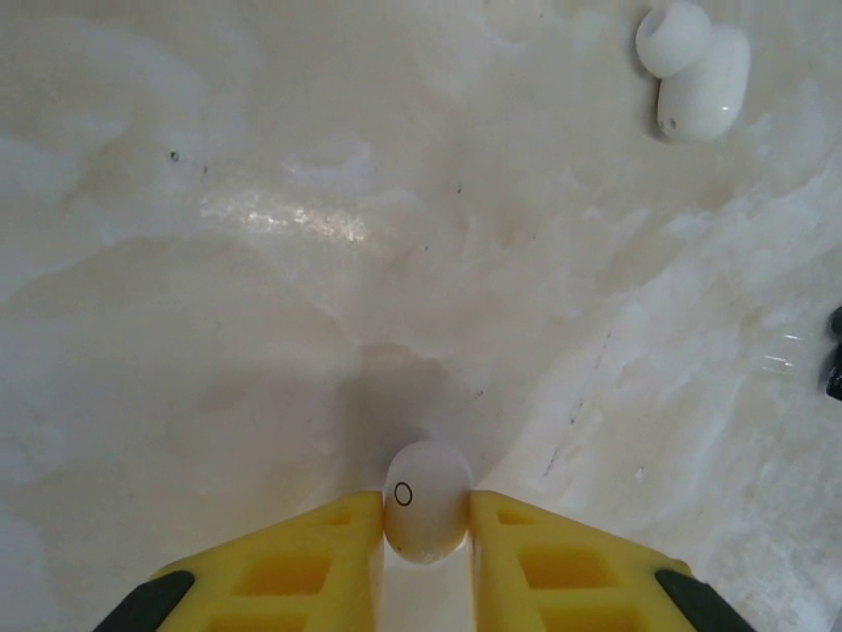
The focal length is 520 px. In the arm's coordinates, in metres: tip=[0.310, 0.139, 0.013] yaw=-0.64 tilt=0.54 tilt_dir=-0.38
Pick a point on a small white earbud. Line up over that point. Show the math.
Small white earbud: at (424, 500)
Spot straight below the gripper: (424, 517)
Error right in the image ~ -0.003 m
Error up in the image ~ 0.007 m
Image right, in the arm's axes = (cos(yaw), sin(yaw)) = (cos(-0.64), sin(-0.64)) = (0.802, -0.597)
Image up, in the arm's axes = (-sin(yaw), cos(yaw)) = (0.597, 0.802)
Move = error right * image right + error up * image up = -0.003 * (0.802, -0.597) + 0.007 * (0.597, 0.802) = (0.002, 0.007) m
Goal = tip + move = (0.310, 0.139) + (0.002, 0.007) = (0.312, 0.146) m
Distance to move = sqrt(0.002**2 + 0.007**2) = 0.007 m
Lined up to begin with (within 0.02 m)? 0.007 < 0.02, so yes
